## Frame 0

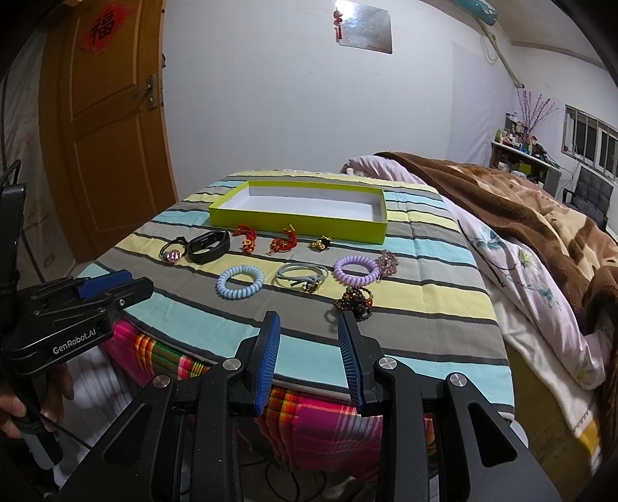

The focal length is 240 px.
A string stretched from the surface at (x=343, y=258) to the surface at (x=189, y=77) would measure 1507 mm.
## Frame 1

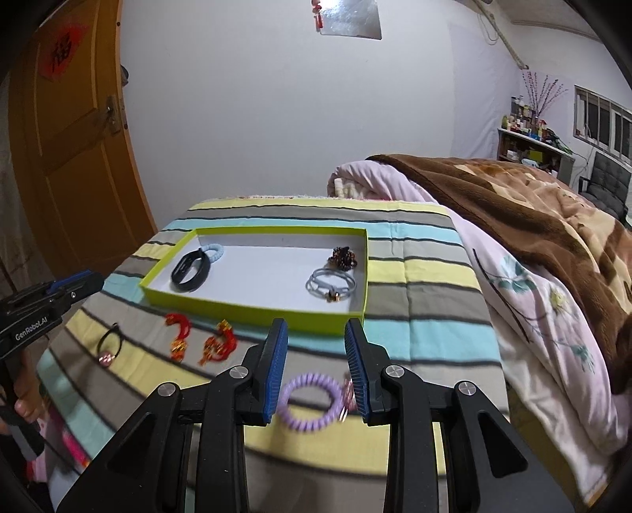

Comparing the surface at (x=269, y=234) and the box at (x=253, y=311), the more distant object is the surface at (x=269, y=234).
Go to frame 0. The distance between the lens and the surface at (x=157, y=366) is 174 mm.
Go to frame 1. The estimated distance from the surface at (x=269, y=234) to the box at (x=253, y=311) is 155 mm.
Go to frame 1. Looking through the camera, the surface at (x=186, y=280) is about 307 mm away.
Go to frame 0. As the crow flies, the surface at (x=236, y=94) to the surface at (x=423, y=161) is 1120 mm.
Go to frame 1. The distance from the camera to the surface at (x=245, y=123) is 1125 mm.
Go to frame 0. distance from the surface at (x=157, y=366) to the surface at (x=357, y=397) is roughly 197 mm
